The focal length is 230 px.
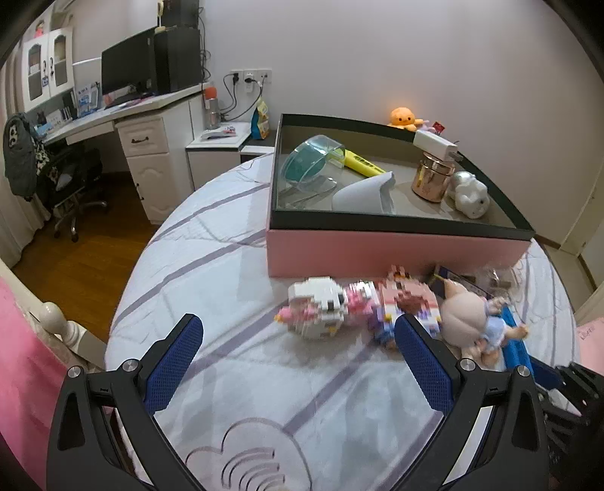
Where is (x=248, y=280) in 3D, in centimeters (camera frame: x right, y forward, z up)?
(-3.4, 16.1, -2.3)

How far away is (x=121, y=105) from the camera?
82.5cm

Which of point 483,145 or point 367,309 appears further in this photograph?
point 483,145

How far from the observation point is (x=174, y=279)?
15.5cm

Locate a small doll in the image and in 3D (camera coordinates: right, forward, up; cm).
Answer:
(472, 317), at (11.4, 11.4, -4.5)

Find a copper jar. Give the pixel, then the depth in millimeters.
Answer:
[430,181], 237 millimeters

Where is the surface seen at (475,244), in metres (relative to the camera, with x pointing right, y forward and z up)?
(0.149, 0.151, 0.003)

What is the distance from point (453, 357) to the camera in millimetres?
66

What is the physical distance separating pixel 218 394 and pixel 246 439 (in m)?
0.03

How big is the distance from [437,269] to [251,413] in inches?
6.51

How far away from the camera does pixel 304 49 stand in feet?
2.96

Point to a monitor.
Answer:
[128, 68]

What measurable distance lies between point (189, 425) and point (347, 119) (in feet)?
1.21

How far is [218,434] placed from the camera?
0.288ft

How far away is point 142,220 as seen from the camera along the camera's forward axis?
123.3 cm

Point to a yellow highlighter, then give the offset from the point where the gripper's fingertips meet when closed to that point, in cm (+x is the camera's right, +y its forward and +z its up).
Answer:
(364, 164), offset (8.6, 13.9, 13.9)

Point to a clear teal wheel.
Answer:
(310, 166)

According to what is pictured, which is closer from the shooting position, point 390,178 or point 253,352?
point 253,352

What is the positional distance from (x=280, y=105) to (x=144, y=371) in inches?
54.95

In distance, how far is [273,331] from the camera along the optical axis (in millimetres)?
136

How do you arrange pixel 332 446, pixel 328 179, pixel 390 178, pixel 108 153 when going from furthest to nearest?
pixel 108 153 > pixel 328 179 > pixel 390 178 > pixel 332 446

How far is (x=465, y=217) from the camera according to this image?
0.787 feet

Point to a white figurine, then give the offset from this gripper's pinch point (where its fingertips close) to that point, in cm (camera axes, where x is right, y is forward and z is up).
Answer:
(470, 195), offset (21.1, 8.8, 9.9)
